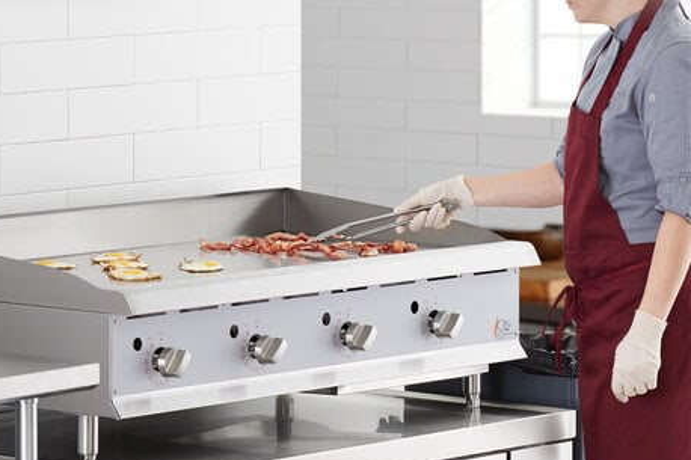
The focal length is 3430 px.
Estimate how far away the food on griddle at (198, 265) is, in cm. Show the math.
Edges: (178, 266), (223, 266)
True size: about 9.3 cm
Size in the image = 223 - 178 = 45 px
Distance = focal length * true size / size in the image = 3430 * 9.3 / 45 = 708.9 cm
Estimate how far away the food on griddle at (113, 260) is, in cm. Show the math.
Edges: (90, 260), (140, 256)
True size: about 10.7 cm
Size in the image = sqrt((140 - 90)^2 + (260 - 256)^2) = 50 px
Distance = focal length * true size / size in the image = 3430 * 10.7 / 50 = 734.0 cm
